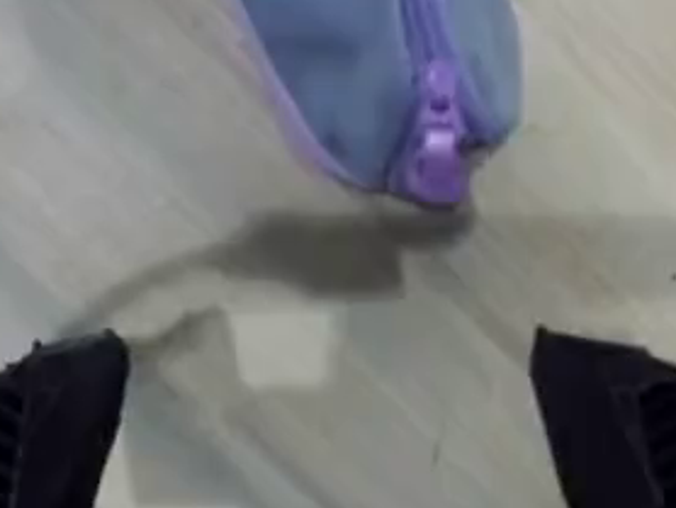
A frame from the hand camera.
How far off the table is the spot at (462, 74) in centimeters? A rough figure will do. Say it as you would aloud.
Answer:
Nine centimetres
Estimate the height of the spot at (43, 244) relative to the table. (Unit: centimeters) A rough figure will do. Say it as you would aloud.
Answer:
Zero centimetres
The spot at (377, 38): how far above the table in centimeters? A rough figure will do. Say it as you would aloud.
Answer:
Eight centimetres
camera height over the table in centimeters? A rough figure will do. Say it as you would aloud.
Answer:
Thirty-two centimetres
